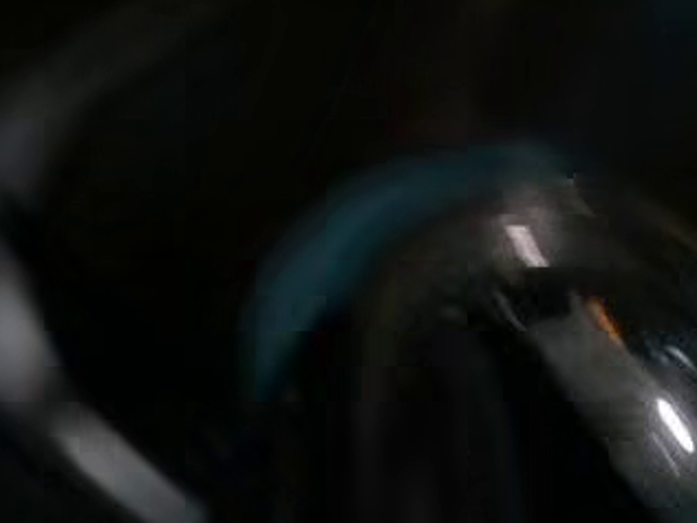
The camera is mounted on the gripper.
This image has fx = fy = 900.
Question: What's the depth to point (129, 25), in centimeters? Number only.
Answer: 23

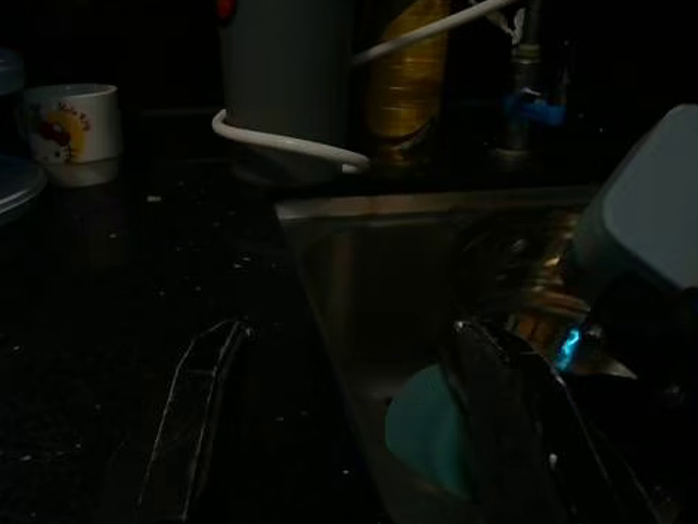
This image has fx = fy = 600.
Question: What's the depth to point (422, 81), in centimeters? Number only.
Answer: 56

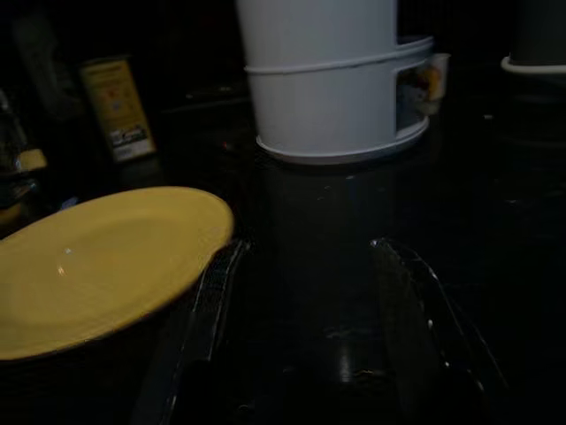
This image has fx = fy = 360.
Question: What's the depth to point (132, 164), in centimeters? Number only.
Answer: 51

